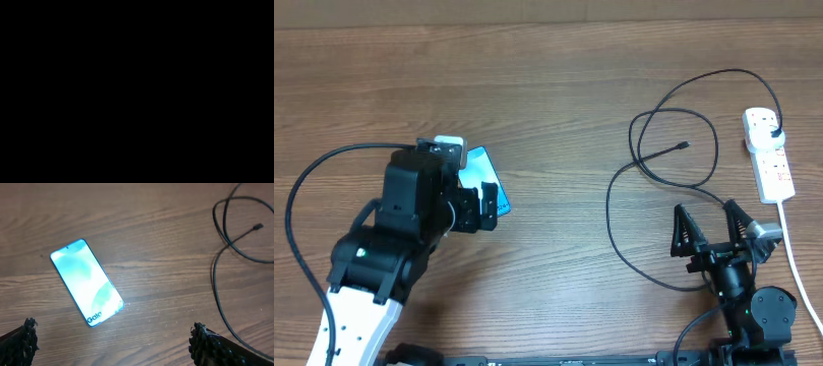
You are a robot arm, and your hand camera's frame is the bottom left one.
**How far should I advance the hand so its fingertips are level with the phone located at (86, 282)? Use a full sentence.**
Only counting the approach direction, the phone located at (86, 282) is forward of the fingertip plane by 197 millimetres.

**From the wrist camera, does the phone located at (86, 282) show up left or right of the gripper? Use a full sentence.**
Relative to the end effector, the phone located at (86, 282) falls on the left.

